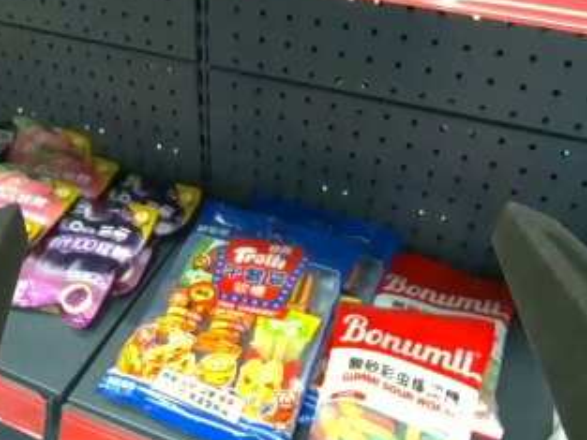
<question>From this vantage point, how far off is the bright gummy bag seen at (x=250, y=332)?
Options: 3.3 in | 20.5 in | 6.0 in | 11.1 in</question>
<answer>20.5 in</answer>
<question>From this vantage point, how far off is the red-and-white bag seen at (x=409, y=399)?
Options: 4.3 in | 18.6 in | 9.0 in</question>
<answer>18.6 in</answer>
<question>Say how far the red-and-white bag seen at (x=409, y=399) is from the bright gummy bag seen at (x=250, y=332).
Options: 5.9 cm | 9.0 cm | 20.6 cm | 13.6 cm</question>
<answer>13.6 cm</answer>
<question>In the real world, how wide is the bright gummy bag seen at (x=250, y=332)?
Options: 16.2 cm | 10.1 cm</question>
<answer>16.2 cm</answer>
